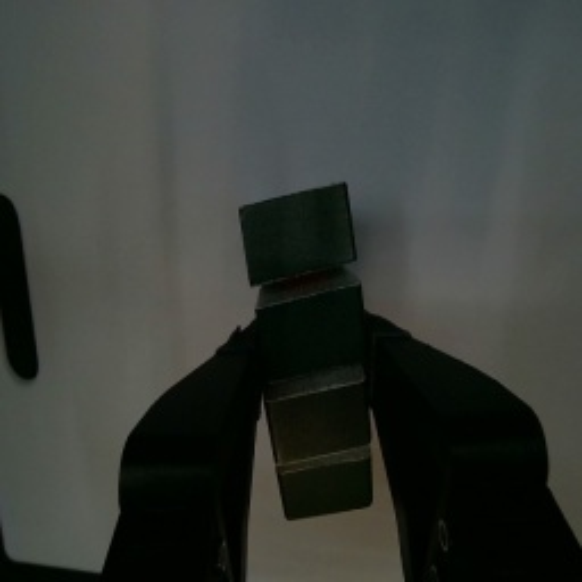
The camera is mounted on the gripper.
> How long is the toy sushi roll?
I'd say 35 millimeters.
> What's the camera's distance to the toy sushi roll?
Looks like 116 millimeters.
